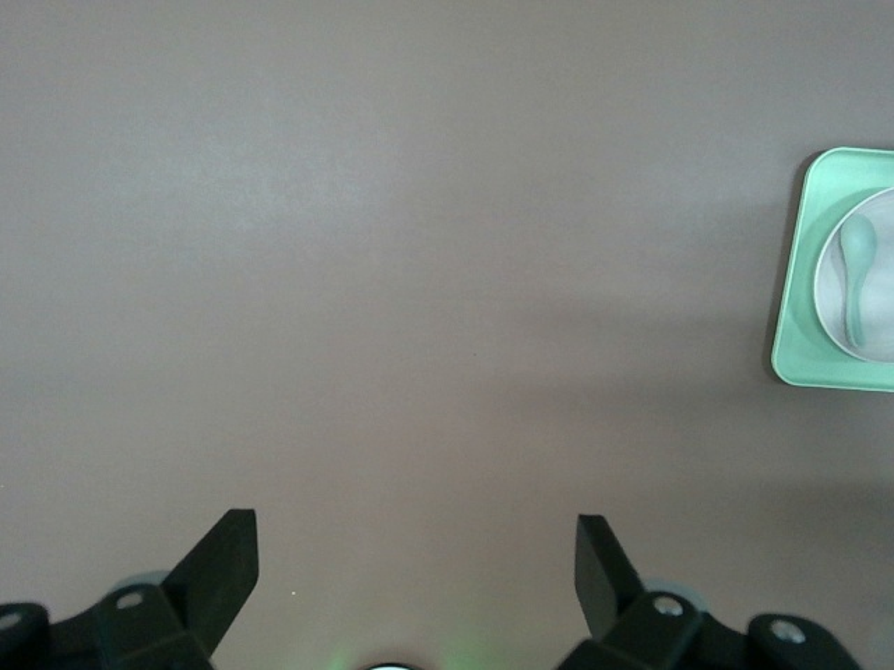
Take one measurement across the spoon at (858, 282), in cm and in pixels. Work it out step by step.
Real size ≈ 14.9 cm
Endpoints: (858, 214), (858, 346)
Apparent size = 346 − 214 = 132 px
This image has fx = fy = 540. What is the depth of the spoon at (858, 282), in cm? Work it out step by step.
Depth = focal length × real size ÷ apparent size = 540 × 14.9 ÷ 132 = 61.0 cm
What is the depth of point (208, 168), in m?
0.58
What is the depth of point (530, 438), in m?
0.64
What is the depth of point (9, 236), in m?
0.59
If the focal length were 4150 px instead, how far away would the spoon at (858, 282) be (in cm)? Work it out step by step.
Depth = focal length × real size ÷ apparent size = 4150 × 14.9 ÷ 132 = 468.4 cm
